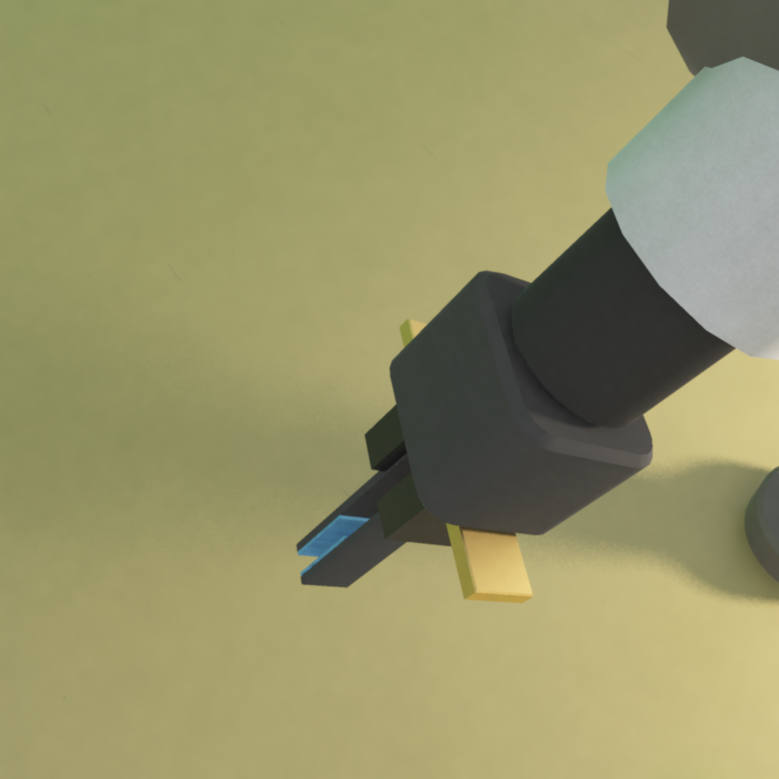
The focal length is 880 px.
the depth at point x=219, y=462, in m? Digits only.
0.706
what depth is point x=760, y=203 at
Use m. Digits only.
0.171
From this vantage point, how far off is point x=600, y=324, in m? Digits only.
0.208
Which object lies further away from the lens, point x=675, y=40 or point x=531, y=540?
point x=531, y=540
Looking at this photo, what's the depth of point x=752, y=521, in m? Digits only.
0.654
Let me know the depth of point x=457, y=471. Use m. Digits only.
0.233
